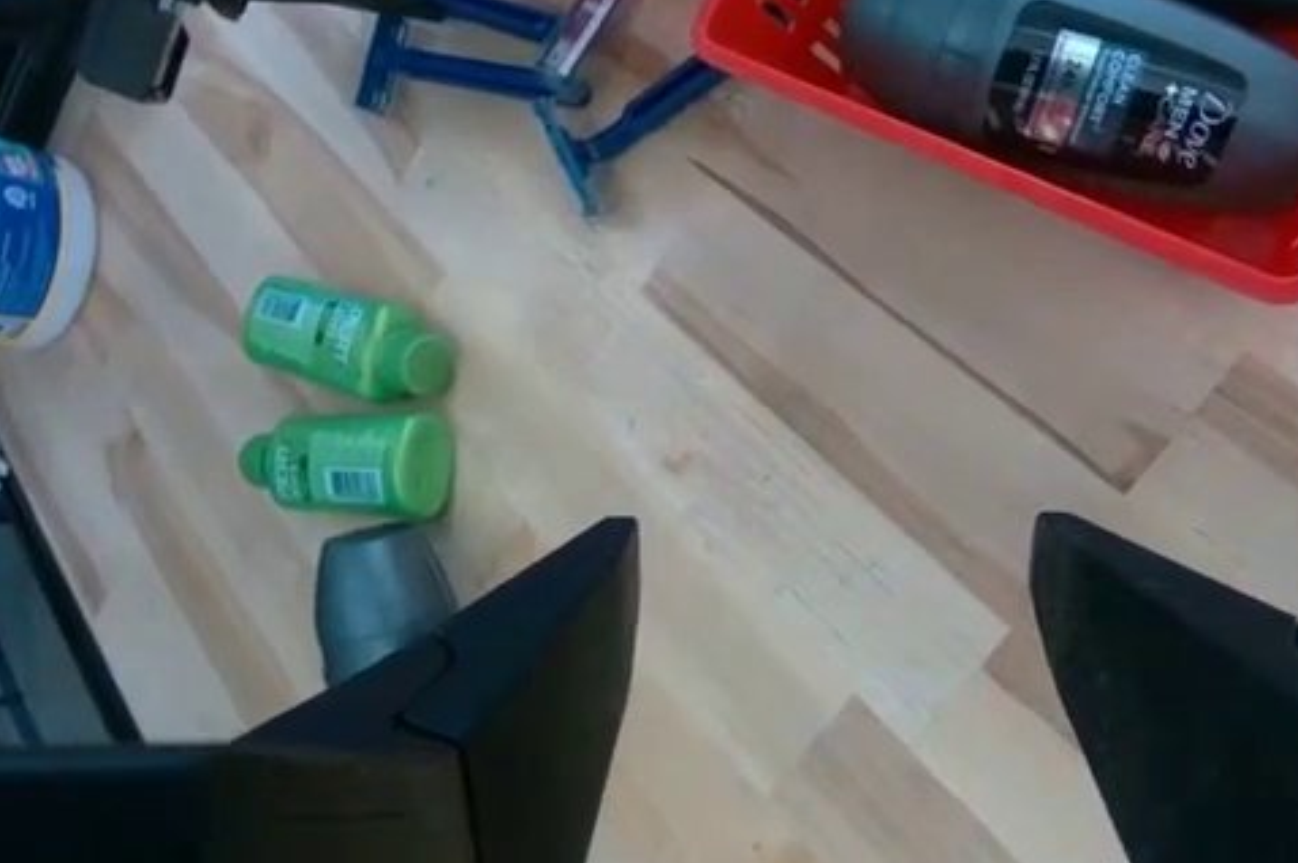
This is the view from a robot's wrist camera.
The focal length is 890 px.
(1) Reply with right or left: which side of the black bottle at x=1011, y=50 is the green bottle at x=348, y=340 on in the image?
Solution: left
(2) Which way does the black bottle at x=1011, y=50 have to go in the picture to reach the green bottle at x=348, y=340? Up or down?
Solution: down
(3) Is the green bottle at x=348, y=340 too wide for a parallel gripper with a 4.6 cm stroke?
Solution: nope
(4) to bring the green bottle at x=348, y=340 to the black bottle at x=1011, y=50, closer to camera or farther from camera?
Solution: closer
